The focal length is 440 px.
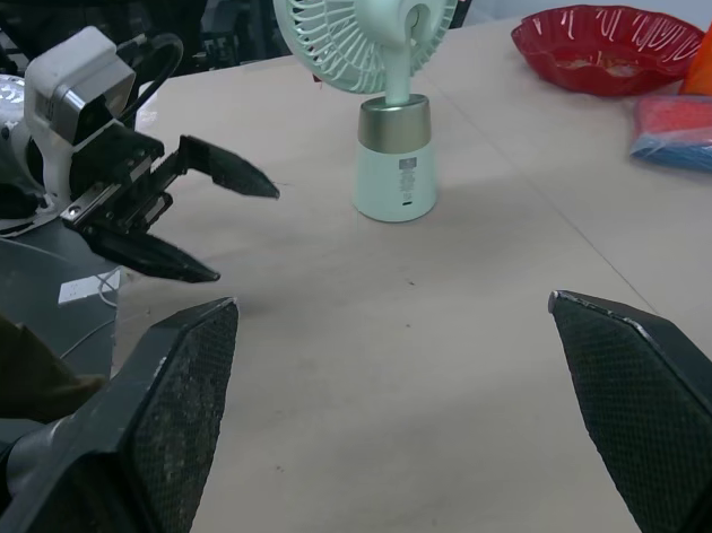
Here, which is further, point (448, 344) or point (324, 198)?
point (324, 198)

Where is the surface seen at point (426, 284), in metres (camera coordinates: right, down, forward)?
(0.054, 0.013, 0.339)

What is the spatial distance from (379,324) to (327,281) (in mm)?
58

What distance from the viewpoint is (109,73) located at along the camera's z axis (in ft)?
0.73

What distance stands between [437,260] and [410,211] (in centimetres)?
5.3

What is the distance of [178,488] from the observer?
0.07 m

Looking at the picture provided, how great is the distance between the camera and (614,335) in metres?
0.08

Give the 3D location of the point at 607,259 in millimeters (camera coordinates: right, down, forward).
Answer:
(196, -6, 343)

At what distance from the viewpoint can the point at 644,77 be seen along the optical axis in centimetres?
48.5

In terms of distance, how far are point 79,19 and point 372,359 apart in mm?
1085

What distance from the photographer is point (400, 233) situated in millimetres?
379

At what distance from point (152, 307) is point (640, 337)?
0.33 meters

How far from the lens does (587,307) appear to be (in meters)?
0.09

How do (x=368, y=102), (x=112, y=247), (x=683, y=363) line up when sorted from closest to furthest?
(x=683, y=363), (x=112, y=247), (x=368, y=102)

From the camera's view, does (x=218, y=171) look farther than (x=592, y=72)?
No

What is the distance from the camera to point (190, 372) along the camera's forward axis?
7.3 cm

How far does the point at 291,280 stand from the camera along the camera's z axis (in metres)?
0.35

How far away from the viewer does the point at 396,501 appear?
9.30 inches

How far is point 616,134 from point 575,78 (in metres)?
0.09

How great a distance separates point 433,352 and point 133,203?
0.702 feet

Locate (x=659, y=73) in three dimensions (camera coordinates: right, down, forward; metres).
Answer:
(0.336, -0.213, 0.483)

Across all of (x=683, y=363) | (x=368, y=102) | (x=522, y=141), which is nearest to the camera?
(x=683, y=363)

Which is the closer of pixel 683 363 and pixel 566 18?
pixel 683 363
